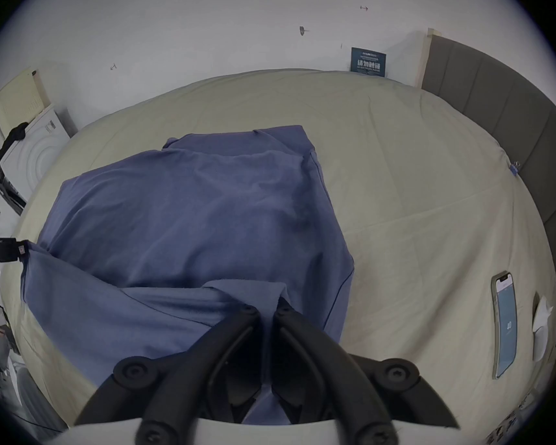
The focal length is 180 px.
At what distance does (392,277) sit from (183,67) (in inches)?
40.94

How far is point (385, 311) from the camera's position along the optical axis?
0.130m

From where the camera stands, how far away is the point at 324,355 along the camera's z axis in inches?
2.15

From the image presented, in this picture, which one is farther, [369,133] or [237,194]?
[369,133]

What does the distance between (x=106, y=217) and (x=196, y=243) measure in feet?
0.525

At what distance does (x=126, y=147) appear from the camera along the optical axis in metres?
0.306

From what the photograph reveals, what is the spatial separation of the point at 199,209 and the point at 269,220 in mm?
72

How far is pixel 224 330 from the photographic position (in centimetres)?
6.9

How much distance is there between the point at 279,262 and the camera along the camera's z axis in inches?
5.80

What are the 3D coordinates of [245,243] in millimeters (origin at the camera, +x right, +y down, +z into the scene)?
(-28, 18, 156)

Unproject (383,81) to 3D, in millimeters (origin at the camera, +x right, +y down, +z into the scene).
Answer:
(427, -551, 510)

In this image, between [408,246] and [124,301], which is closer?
[124,301]

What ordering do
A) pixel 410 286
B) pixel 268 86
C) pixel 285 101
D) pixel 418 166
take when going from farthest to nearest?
pixel 268 86
pixel 285 101
pixel 418 166
pixel 410 286

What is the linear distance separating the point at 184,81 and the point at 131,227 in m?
0.870

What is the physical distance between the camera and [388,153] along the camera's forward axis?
23.2cm

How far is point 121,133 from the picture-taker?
37.0 centimetres

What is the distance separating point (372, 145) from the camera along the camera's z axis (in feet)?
0.795

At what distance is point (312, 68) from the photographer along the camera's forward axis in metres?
0.622

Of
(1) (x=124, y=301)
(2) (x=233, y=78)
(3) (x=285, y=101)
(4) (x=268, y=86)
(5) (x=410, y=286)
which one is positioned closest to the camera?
(1) (x=124, y=301)

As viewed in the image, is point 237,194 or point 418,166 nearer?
point 237,194

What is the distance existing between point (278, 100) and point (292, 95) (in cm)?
4.4

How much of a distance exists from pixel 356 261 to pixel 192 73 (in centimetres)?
97.9

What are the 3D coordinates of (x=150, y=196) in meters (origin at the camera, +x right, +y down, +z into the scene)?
(-0.158, -0.031, 0.190)
